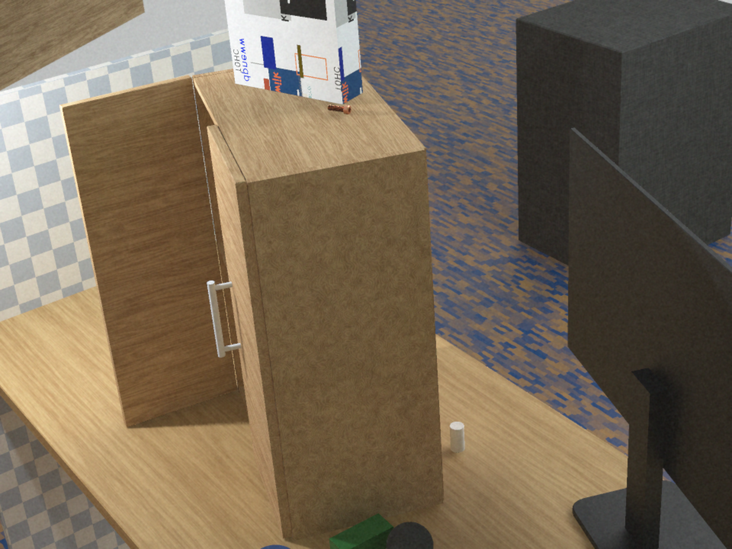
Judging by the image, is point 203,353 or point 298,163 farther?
point 203,353

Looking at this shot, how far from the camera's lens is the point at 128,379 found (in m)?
2.07

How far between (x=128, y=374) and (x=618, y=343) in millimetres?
812

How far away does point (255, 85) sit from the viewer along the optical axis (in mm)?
1839

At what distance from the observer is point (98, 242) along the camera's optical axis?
6.378ft

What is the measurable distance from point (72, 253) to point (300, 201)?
1040 millimetres

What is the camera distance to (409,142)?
162.7 cm

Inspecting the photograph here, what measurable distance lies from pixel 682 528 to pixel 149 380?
89.0 cm

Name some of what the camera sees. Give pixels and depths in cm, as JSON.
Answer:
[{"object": "bolt", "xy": [340, 108], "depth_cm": 172.5}]

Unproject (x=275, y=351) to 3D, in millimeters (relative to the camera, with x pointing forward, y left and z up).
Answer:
(1676, 121, -103)

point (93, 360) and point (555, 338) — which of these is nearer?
point (93, 360)

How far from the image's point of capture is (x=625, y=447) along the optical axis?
341.3cm

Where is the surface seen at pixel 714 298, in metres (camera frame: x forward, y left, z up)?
(1.447, -0.404, -0.028)

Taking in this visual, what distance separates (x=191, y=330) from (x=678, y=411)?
85.0 centimetres

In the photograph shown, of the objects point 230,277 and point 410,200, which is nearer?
point 410,200

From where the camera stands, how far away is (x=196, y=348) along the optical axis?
210.8 cm

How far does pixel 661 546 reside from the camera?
5.759ft

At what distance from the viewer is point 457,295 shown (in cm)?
418.6
